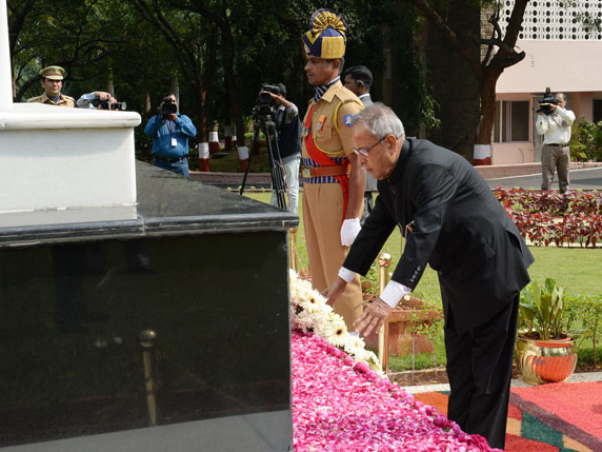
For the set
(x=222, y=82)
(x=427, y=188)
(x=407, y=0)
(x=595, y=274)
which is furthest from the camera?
(x=222, y=82)

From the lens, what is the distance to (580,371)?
16.5 feet

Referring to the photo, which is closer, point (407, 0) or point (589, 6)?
point (407, 0)

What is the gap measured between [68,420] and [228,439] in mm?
455

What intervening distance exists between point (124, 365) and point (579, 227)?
876 centimetres

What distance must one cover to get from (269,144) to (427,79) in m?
18.0

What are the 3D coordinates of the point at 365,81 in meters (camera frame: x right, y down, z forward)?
(0.51, -1.14, 6.28)

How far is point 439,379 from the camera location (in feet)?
16.2

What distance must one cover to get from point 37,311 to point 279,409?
2.50 ft

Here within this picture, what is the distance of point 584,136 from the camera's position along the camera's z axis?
2523 cm

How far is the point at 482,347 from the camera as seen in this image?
3323mm

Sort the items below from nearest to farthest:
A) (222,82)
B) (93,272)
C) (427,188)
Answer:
(93,272)
(427,188)
(222,82)

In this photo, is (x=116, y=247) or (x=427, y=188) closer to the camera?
(x=116, y=247)

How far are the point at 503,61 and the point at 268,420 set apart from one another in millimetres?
18647

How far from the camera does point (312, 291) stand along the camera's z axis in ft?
13.4

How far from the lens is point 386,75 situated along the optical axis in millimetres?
25972

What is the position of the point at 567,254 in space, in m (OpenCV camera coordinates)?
(3.14, 0.33, 9.42)

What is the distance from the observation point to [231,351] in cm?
229

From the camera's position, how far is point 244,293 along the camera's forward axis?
7.43 ft

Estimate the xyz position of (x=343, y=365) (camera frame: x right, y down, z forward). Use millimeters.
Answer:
(189, 617, 3542)

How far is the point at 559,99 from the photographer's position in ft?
46.2

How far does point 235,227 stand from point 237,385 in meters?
0.47
